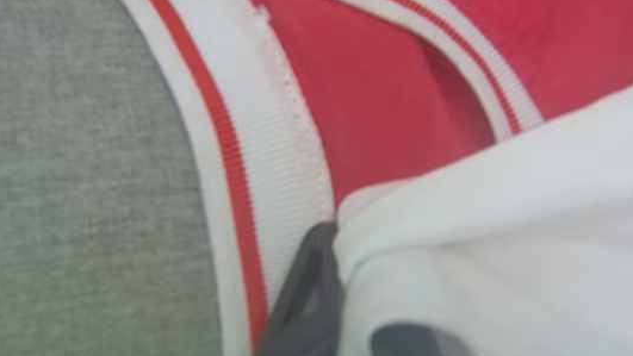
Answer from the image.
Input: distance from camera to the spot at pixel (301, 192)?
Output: 10.6 centimetres.
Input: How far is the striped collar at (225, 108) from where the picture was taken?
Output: 10.9 centimetres.
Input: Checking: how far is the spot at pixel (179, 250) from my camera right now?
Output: 9.8 centimetres.
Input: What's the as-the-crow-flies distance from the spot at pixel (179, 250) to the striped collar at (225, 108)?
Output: 2.7 centimetres.
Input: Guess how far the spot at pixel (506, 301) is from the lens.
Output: 10.2 centimetres.
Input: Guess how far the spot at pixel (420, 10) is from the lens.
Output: 12.3 centimetres.
